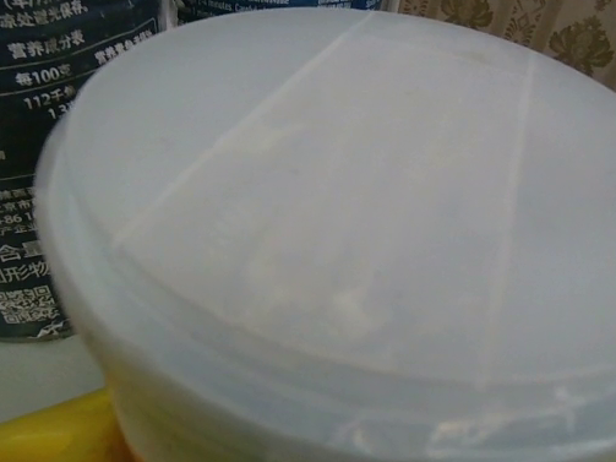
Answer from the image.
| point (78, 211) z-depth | 0.045 m |
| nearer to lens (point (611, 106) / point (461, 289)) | Point (461, 289) |
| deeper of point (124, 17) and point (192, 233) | Point (124, 17) |
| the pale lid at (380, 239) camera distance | 0.044 m |
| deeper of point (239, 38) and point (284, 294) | Point (239, 38) |
